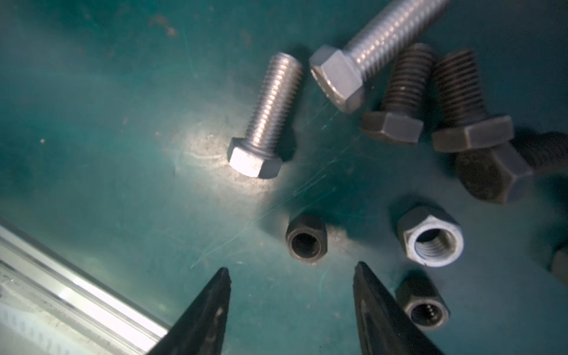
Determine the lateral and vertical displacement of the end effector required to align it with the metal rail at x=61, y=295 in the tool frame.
202 millimetres to the left and 86 millimetres down
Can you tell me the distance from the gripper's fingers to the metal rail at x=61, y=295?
~225 millimetres
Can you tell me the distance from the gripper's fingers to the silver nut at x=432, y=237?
~77 millimetres
